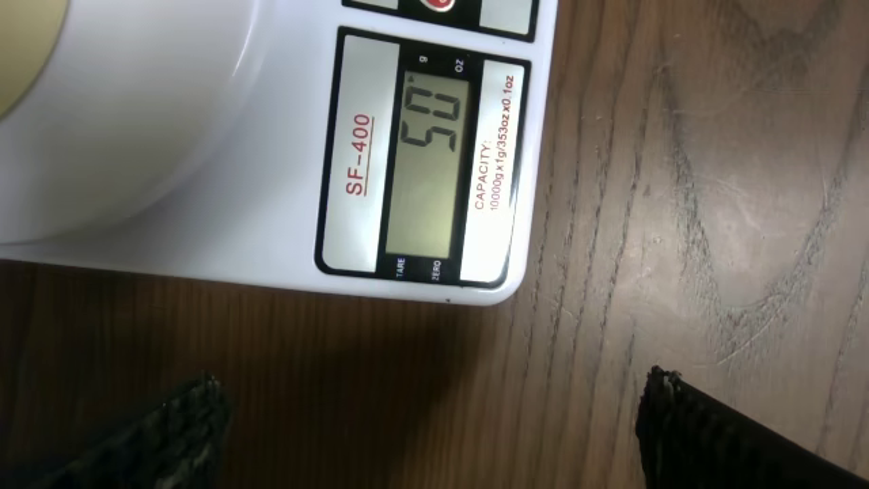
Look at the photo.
Find the offset of the scale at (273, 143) from the fingertip point, expressed in the gripper frame. -> left by 44 mm, up by 45 mm, forward by 49 mm
